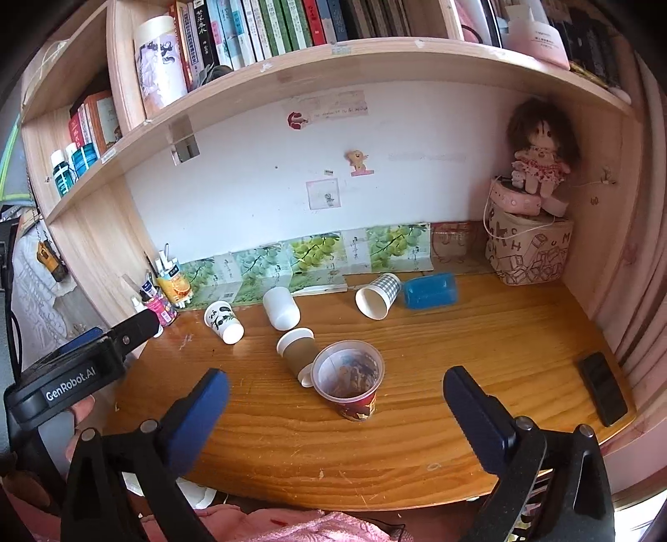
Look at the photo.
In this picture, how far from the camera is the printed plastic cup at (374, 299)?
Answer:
19.9 in.
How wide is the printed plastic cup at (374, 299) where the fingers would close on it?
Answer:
2.5 in.
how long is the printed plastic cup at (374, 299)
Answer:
3.8 in.
